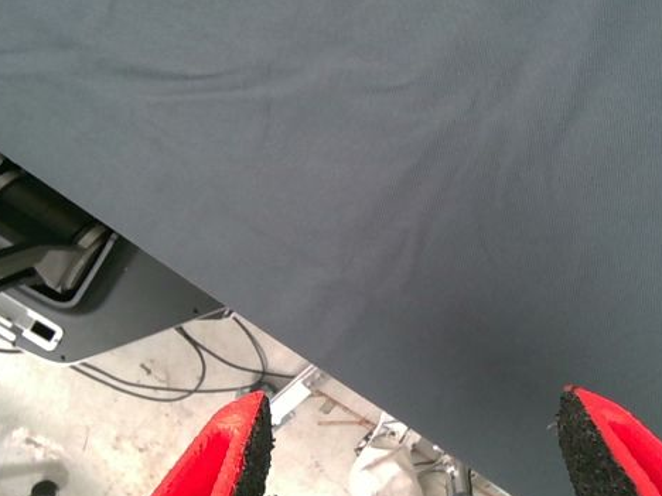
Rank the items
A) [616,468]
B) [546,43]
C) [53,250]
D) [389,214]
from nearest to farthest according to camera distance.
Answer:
[616,468] < [546,43] < [389,214] < [53,250]

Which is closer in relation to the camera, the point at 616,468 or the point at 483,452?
the point at 616,468

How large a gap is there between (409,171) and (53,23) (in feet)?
0.534

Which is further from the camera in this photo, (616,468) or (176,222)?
(176,222)

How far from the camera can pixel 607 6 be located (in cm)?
21.4

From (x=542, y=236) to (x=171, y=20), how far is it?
0.615 ft

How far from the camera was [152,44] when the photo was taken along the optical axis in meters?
0.238

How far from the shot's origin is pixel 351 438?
4.651ft

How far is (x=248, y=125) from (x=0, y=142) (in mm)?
115

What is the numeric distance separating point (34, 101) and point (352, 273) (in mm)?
162

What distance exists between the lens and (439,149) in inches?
9.52

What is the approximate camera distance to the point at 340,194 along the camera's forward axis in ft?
0.833

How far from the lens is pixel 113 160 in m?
0.258

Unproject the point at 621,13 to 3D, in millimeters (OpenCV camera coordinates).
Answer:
(116, -94, 214)

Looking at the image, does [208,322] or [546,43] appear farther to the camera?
[208,322]

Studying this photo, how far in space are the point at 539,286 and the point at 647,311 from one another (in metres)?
0.056

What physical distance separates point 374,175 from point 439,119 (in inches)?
1.49

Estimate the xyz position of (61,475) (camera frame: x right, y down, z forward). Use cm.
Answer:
(-78.8, 66.8, 160.3)

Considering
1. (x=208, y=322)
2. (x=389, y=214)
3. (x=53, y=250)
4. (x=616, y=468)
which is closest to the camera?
(x=616, y=468)

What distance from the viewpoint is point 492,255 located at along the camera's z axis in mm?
256

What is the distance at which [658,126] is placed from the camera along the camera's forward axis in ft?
0.747

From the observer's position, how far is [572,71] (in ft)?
0.735

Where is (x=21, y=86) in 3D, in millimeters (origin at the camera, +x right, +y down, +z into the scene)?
(-135, -70, 250)
